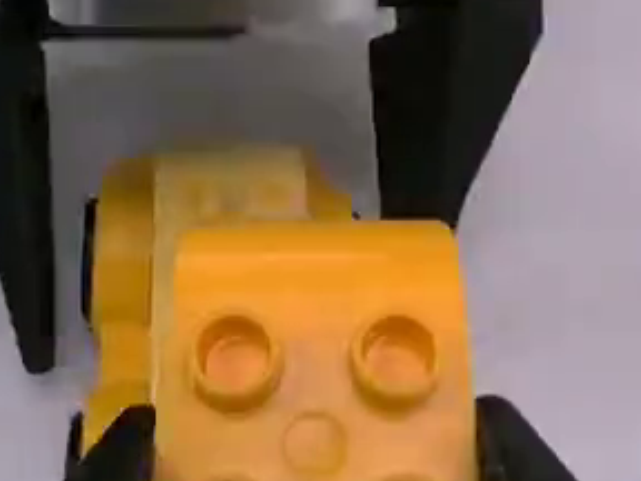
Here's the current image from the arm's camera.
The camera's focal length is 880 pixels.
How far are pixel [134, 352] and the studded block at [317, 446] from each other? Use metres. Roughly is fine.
It comes to 0.09 metres.
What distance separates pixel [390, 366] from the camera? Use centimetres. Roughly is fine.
Approximately 10 centimetres.
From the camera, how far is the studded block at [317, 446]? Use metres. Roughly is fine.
The studded block at [317, 446] sits about 0.09 metres away.
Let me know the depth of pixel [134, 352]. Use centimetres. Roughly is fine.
18 centimetres, roughly.
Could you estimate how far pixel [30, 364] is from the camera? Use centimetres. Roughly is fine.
Close to 18 centimetres.
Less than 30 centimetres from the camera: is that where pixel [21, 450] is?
Yes
